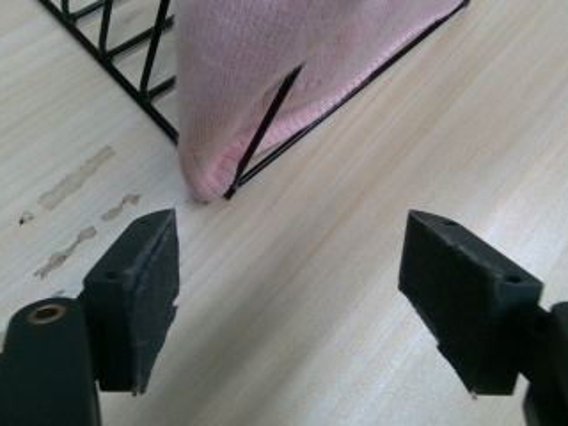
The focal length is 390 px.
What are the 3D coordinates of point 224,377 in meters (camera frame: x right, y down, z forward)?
(-0.023, 0.064, 0.148)

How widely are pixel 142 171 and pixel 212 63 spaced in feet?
0.30

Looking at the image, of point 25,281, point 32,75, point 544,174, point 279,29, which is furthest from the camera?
point 544,174

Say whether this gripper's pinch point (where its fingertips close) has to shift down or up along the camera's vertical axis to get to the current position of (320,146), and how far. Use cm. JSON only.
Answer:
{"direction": "up", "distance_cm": 4.0}

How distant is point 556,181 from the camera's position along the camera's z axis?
20.3cm

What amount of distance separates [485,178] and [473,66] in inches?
2.76

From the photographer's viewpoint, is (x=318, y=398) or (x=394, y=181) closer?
(x=318, y=398)

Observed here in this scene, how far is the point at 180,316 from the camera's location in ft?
0.50

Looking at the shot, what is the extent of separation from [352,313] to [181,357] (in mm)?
72

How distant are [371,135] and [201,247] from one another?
101 millimetres

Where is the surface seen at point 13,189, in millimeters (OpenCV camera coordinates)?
(-119, -10, 160)

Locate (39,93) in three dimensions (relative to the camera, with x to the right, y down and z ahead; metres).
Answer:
(-0.119, -0.058, 0.178)

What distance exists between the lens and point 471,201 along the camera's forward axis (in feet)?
0.63

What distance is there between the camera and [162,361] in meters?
0.15

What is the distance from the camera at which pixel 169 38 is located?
0.659ft

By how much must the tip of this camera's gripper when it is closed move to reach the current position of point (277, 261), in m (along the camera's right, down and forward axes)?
(-0.005, 0.014, 0.053)

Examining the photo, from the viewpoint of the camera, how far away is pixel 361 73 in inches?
7.86

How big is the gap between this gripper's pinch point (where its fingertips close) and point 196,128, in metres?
0.05

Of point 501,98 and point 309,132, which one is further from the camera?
point 501,98

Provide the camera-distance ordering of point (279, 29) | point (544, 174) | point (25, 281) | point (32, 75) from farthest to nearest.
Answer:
point (544, 174) → point (32, 75) → point (25, 281) → point (279, 29)

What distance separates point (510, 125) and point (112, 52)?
210 millimetres

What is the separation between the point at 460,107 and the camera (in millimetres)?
211

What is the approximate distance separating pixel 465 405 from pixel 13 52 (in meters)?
0.26

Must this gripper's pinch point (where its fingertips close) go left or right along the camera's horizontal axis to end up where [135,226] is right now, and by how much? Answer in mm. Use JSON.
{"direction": "left", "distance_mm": 37}

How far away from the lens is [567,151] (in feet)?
0.69

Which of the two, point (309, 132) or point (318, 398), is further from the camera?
point (309, 132)

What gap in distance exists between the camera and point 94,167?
169mm
